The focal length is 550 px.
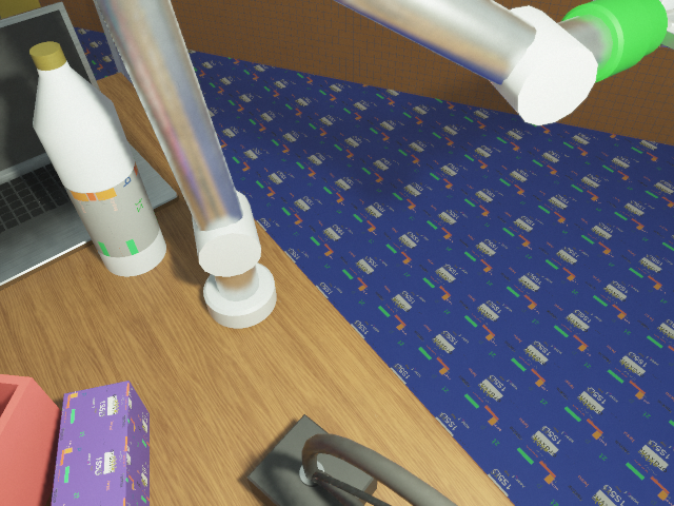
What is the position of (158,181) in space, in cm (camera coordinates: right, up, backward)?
(-28.5, 11.3, -87.3)

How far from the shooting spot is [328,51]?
2.738 meters

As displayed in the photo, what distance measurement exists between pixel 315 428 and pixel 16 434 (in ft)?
0.915

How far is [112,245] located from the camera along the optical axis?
2.331 feet

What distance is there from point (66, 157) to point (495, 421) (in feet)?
4.498

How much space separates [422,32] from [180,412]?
1.552 ft

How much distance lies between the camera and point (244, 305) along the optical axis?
0.678m

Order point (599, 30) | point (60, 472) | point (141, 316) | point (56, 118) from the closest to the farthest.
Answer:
point (599, 30) < point (60, 472) < point (56, 118) < point (141, 316)

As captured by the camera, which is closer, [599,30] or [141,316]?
[599,30]

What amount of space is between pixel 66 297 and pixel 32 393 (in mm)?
236

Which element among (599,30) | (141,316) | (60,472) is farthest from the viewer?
(141,316)

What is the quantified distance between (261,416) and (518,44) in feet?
1.496

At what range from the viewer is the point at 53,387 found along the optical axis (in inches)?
25.49

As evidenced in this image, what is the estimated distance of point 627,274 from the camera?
193.3 centimetres

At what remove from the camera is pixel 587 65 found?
0.434m

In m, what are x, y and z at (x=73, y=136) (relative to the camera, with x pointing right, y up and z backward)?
(-0.283, 0.125, -0.586)

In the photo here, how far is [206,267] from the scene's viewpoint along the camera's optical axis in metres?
0.606

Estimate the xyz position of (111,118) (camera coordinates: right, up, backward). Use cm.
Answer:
(-25.2, 15.0, -61.0)

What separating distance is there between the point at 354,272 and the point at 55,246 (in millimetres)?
1273

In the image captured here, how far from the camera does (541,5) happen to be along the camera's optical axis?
2.213 m

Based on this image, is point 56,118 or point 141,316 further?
point 141,316

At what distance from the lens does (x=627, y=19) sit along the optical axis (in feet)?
1.544
